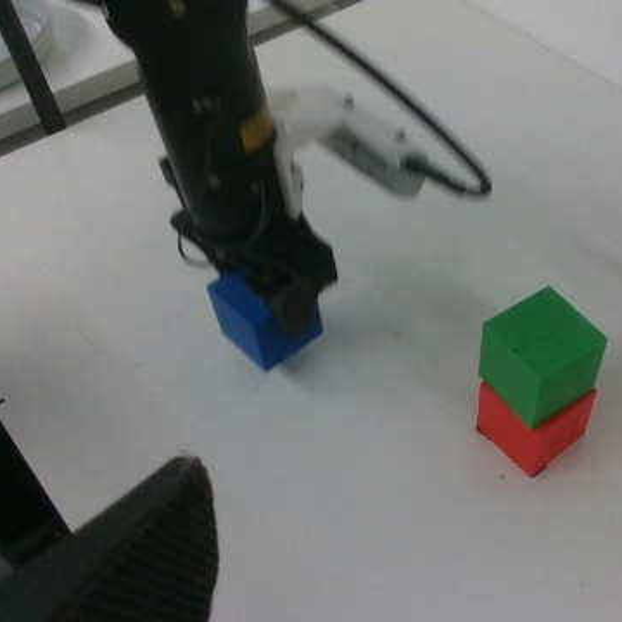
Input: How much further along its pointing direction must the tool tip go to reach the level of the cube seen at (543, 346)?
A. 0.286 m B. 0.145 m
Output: A
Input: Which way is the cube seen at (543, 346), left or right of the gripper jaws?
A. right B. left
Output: A
